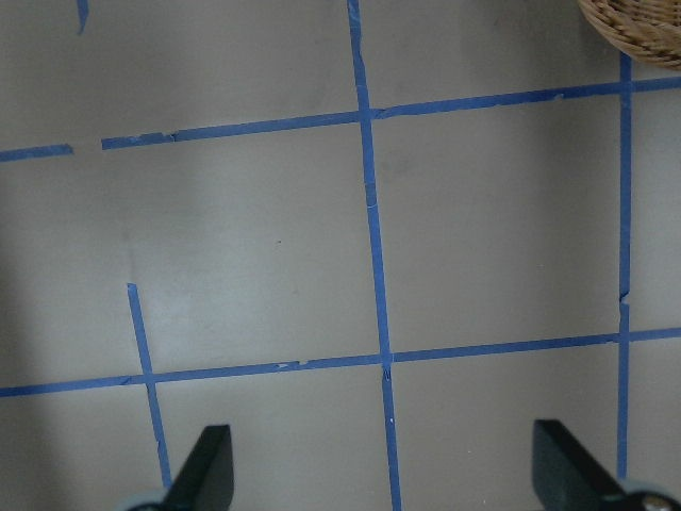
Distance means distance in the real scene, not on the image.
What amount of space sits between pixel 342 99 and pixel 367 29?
64 millimetres

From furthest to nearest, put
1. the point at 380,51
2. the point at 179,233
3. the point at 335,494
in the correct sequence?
the point at 335,494 → the point at 179,233 → the point at 380,51

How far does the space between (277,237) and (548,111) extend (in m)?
0.277

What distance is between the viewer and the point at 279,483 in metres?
0.535

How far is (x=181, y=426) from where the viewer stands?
1.721 ft

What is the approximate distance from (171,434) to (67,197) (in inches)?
10.46

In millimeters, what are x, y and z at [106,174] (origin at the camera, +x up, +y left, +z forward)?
(78, 225, 473)

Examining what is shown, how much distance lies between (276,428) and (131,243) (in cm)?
24.1

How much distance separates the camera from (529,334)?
19.44 inches

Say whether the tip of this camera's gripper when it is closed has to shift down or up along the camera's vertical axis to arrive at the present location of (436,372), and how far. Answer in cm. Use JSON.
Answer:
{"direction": "down", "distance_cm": 6.1}

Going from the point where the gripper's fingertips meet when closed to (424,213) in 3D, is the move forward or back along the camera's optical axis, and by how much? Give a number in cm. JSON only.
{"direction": "forward", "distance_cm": 31.2}

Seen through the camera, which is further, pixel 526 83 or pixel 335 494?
pixel 335 494

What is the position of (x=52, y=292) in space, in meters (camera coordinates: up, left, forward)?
(-0.037, 0.292, 0.498)

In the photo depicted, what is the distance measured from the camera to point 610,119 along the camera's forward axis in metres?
0.451

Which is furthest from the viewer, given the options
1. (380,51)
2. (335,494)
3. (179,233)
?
(335,494)

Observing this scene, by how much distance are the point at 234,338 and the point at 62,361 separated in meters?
0.184

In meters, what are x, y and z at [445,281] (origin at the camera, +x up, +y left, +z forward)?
(-0.026, -0.100, 0.485)

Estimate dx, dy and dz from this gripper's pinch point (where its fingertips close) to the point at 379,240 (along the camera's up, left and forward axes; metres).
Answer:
(0.073, -0.024, 0.318)

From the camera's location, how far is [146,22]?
44.5 cm

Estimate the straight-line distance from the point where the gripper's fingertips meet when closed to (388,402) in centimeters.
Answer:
36.7

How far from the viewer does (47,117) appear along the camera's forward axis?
464 millimetres

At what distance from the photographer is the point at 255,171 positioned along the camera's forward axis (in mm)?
468

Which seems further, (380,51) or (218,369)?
(218,369)

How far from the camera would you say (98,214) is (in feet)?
1.578

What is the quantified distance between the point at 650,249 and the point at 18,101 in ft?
2.021

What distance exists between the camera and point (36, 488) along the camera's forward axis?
0.544 meters
